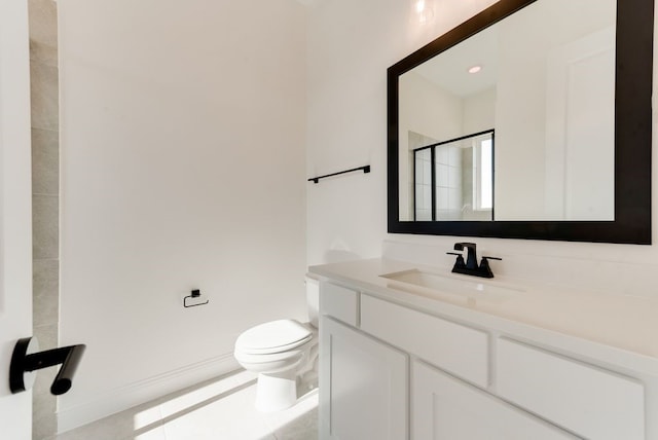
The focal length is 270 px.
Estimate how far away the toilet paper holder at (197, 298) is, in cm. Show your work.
Edge pixels: (182, 300), (209, 301)
Real span ≈ 17.0 cm
Span in pixels = √((209 - 182)² + (301 - 300)²) = 27 px
Depth = focal length × real span / span in pixels = 270 × 17.0 / 27 = 170.0 cm
